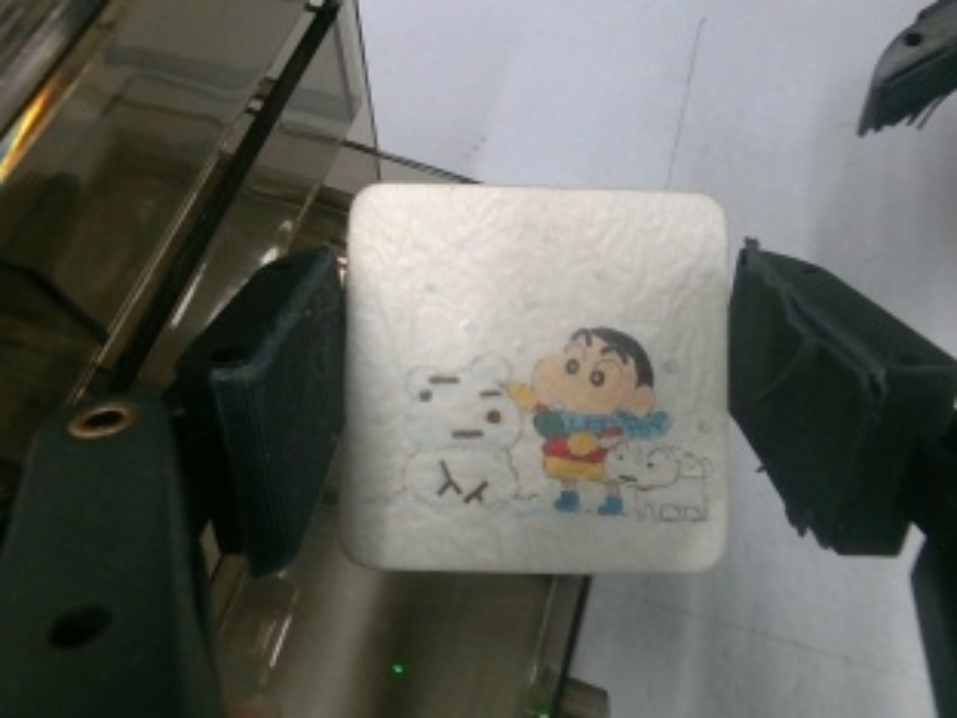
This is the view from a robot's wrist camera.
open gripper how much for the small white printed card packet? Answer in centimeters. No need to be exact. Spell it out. Five centimetres.
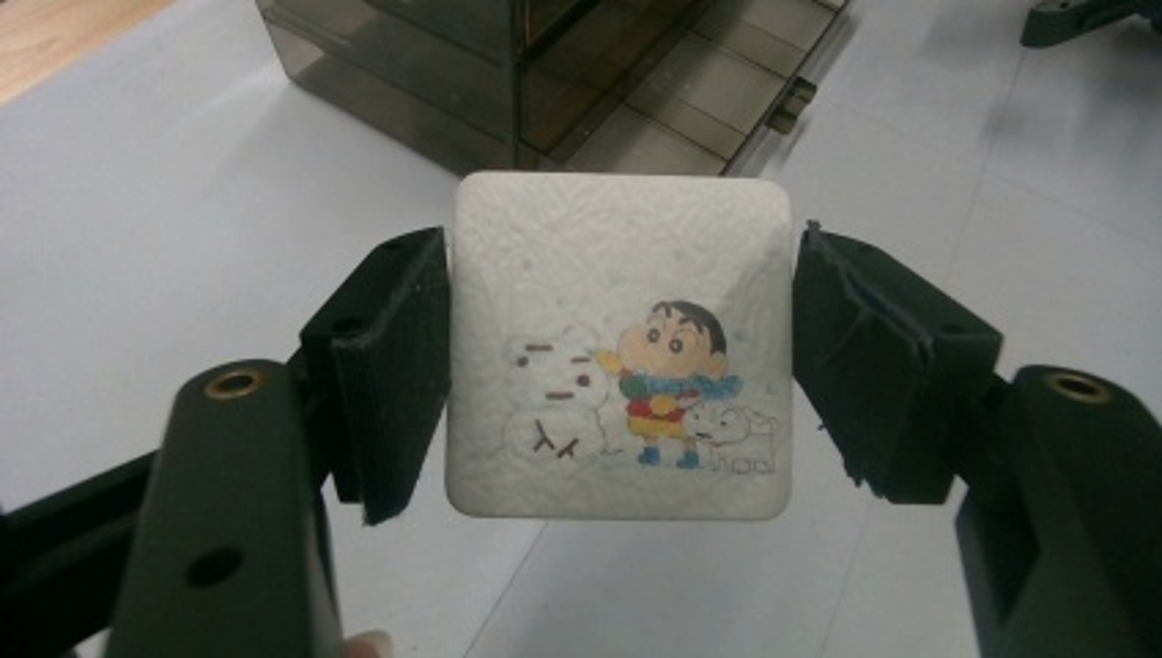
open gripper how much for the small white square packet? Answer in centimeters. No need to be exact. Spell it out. Five centimetres.
